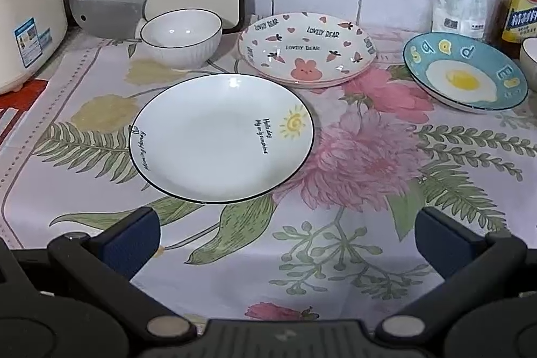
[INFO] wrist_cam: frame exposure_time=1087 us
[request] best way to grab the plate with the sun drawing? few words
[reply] Grip the rim gently, keep level
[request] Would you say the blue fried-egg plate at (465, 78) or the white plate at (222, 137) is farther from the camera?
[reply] The blue fried-egg plate is the farther one.
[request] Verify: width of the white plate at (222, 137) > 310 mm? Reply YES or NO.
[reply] NO
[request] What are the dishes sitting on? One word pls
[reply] Tablecloth
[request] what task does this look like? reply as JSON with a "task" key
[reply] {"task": "picking up or arranging dishes"}
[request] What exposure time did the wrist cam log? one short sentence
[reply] The logged exposure time is 1087 us.
